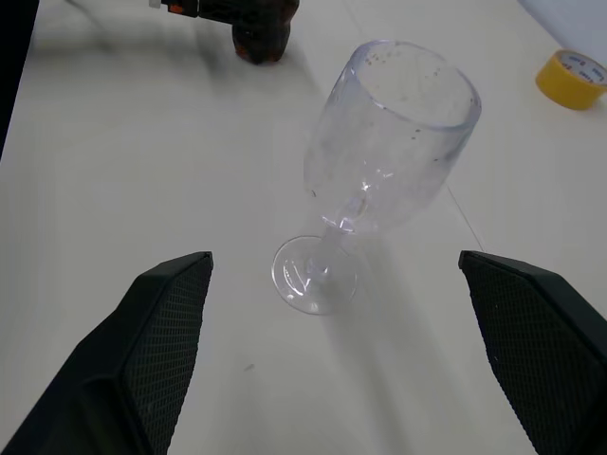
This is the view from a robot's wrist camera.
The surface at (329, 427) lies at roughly 24 centimeters from the camera.
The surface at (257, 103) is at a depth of 39 centimeters.
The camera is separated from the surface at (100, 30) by 40 centimeters.
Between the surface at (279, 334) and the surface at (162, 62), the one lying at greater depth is the surface at (162, 62).
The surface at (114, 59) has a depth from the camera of 38 centimeters.
